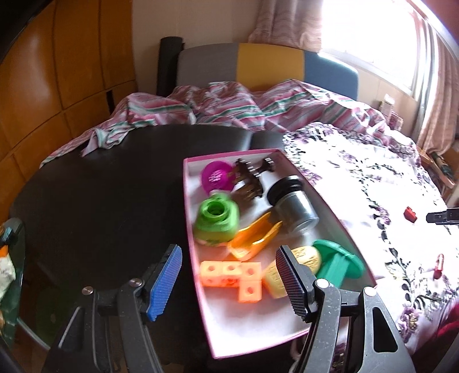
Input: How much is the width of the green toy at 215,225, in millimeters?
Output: Close to 48 mm.
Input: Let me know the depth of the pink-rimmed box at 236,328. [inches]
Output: The pink-rimmed box at 236,328 sits about 5.5 in away.
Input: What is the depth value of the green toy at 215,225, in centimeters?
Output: That's 19.0 cm.
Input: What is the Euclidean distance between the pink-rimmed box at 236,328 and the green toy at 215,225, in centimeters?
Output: Best guess: 11.2 cm.
